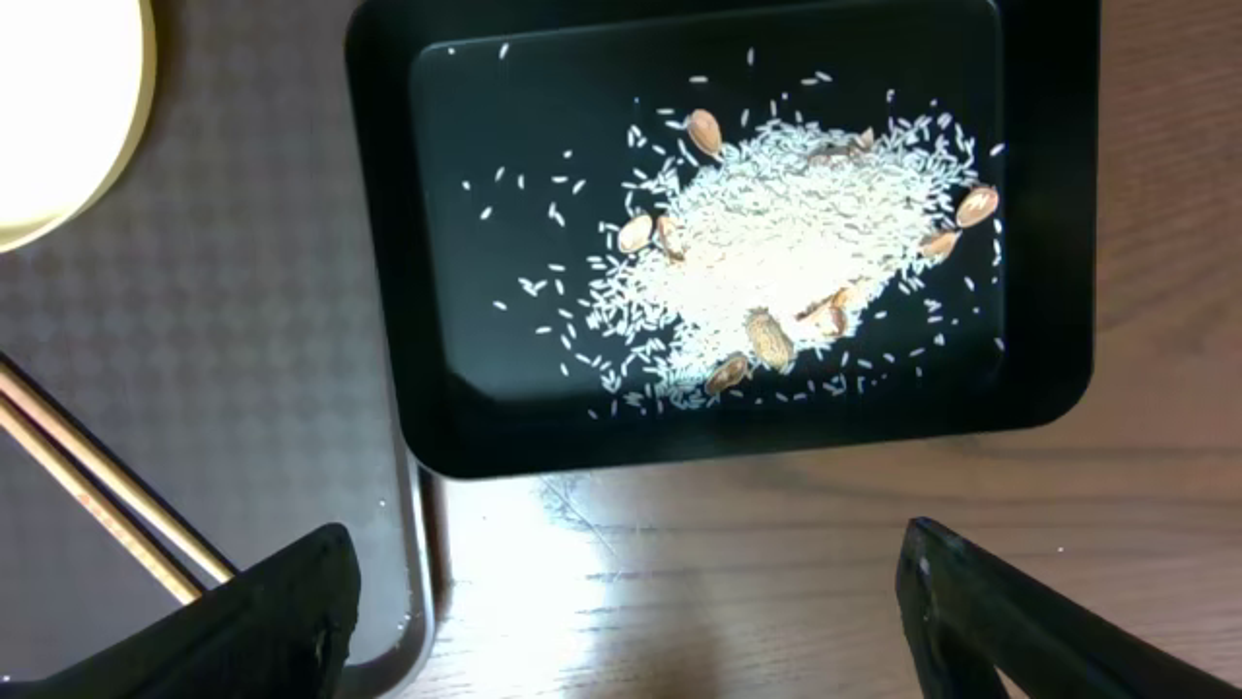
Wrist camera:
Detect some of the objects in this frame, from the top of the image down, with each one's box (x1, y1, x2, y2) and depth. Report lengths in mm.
- black rectangular tray: [347, 0, 1098, 478], 267 mm
- gray tray: [0, 0, 433, 693], 279 mm
- brown seed pod: [687, 109, 724, 157], 265 mm
- brown seed pod: [957, 186, 999, 229], 268 mm
- brown seed pod: [617, 214, 652, 254], 272 mm
- brown seed pod: [920, 231, 961, 262], 271 mm
- brown seed pod: [798, 287, 856, 338], 276 mm
- brown seed pod: [745, 309, 796, 373], 277 mm
- brown seed pod: [704, 353, 749, 396], 280 mm
- wooden chopstick: [0, 361, 235, 582], 289 mm
- wooden chopstick: [0, 396, 202, 606], 289 mm

